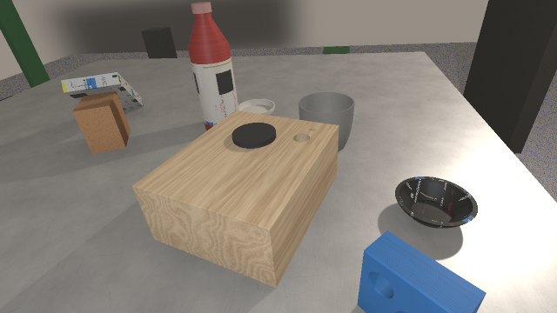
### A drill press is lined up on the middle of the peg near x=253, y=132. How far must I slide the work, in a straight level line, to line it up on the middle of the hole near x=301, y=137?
around 5.7 cm

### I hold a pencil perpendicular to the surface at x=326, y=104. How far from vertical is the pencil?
around 88 degrees

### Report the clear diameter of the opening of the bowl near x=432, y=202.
around 7.4 cm

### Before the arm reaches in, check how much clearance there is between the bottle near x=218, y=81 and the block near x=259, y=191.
around 8.8 cm

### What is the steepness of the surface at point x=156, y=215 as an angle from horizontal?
around 90 degrees

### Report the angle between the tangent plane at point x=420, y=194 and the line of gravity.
around 44 degrees

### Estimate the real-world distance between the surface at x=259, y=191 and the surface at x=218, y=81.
around 28.4 cm

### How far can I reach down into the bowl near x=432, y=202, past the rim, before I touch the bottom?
around 2.0 cm

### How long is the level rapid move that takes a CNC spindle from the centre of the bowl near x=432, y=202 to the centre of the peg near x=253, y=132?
around 21.0 cm

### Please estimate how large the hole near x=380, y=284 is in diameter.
around 2.2 cm

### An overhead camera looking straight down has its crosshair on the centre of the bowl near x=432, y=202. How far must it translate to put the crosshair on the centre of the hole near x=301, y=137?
around 15.4 cm

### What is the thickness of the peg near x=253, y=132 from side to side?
around 5.3 cm

